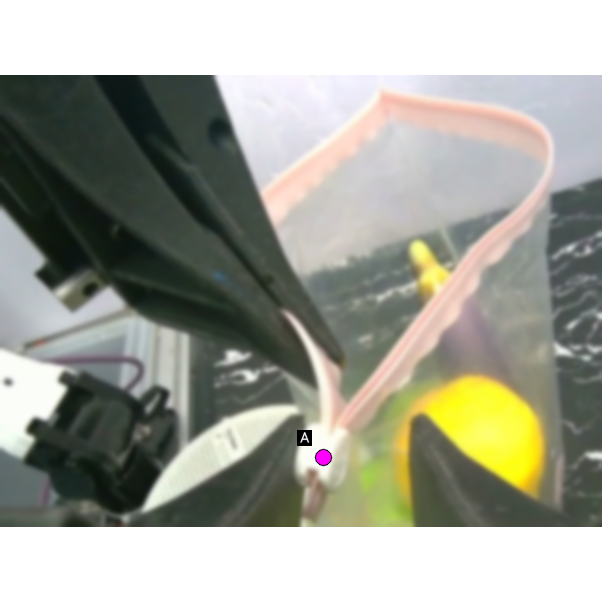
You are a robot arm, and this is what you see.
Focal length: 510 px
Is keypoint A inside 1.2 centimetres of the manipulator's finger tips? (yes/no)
no
